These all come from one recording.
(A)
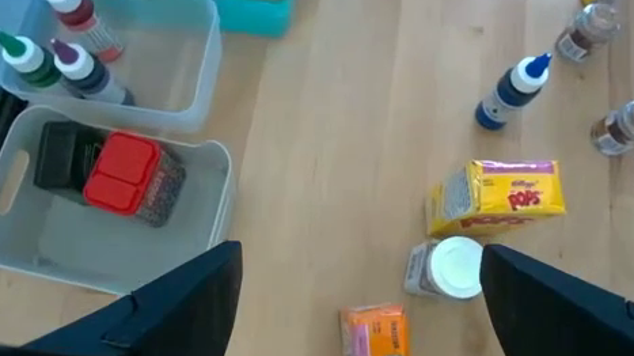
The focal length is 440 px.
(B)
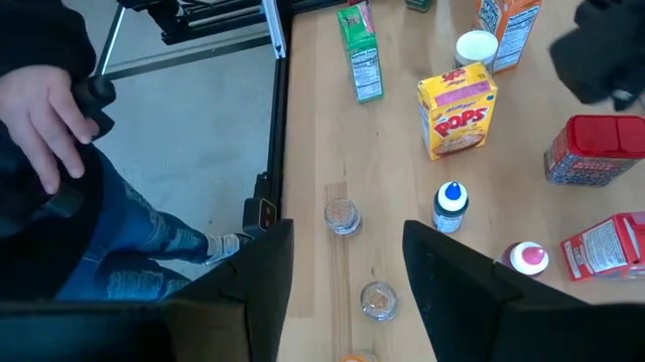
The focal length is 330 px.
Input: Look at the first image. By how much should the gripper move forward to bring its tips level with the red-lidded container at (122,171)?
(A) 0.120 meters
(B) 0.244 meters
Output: B
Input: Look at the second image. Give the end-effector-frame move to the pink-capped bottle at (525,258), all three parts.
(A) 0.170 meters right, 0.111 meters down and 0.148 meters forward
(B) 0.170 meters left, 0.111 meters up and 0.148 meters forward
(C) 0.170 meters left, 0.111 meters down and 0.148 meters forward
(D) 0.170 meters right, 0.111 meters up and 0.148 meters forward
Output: A
